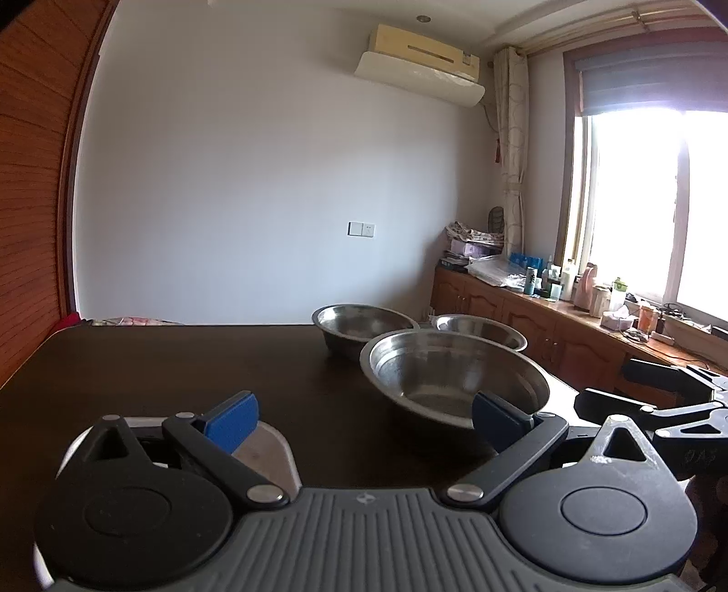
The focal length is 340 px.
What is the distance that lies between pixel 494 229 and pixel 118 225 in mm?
2464

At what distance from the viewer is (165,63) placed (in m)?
1.334

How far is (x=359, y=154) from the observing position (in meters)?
1.912

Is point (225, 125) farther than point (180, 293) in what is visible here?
No

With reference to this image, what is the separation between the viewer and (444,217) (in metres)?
2.200

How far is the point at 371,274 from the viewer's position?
85.68 inches

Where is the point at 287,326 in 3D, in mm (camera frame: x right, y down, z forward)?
(-112, 13, 473)

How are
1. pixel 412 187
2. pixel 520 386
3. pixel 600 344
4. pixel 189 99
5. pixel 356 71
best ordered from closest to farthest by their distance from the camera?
1. pixel 520 386
2. pixel 600 344
3. pixel 189 99
4. pixel 356 71
5. pixel 412 187

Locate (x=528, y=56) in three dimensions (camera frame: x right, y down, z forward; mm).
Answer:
(1104, -1781, 1607)

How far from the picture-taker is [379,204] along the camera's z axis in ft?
6.715

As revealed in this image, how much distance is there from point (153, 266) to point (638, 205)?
275.1cm

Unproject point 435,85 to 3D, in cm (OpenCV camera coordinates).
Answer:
(43.6, -147.3, 177.2)

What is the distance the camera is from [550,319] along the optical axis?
1379 millimetres

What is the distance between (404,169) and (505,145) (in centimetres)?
68.7

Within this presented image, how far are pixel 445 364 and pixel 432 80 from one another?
208.1 centimetres

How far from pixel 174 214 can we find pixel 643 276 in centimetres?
258.6

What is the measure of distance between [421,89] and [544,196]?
40.92 inches

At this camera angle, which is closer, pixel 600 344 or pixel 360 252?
pixel 600 344

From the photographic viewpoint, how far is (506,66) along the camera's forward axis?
1660 millimetres

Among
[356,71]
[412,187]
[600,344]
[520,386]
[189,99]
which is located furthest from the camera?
[412,187]

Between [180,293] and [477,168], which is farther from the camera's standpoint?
[477,168]

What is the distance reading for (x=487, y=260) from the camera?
197.7cm

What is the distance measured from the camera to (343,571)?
4.3 cm
